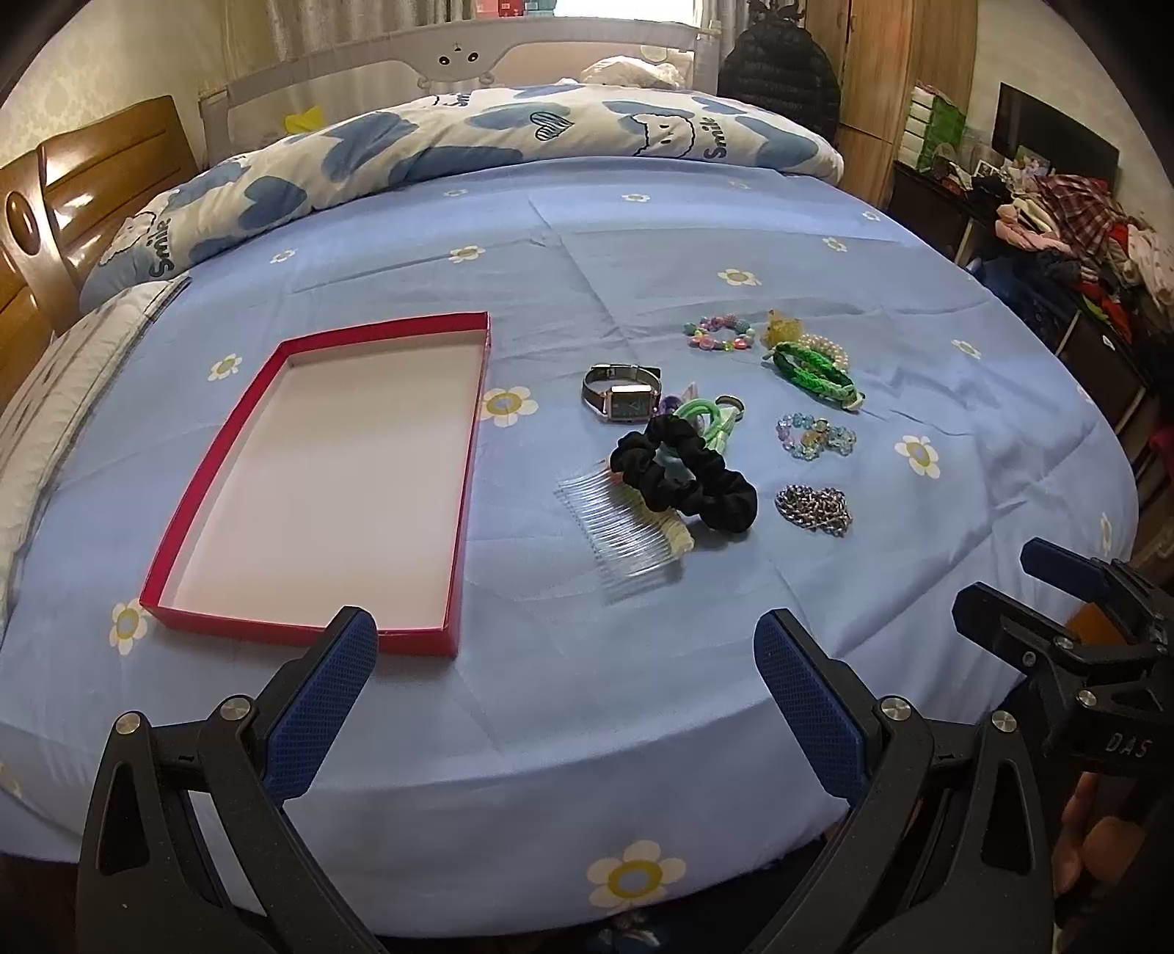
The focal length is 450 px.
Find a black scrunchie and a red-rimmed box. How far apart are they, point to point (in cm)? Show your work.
Black scrunchie: pixel (723, 498), depth ≈ 24.0 cm
Red-rimmed box: pixel (328, 494), depth ≈ 26.9 cm
Gap across the image ≈ 24.4 cm
Depth gap = 26.9 − 24.0 = 2.9 cm
Straight-line distance = √(gap across the image² + depth gap²) = √(24.4² + 2.9²) = 24.6 cm
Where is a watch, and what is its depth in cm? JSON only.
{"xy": [621, 402], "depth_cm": 30.3}
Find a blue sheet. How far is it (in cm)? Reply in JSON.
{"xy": [605, 753], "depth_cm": 16.9}
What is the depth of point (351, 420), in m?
0.32
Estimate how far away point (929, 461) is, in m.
0.27
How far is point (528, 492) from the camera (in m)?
0.27
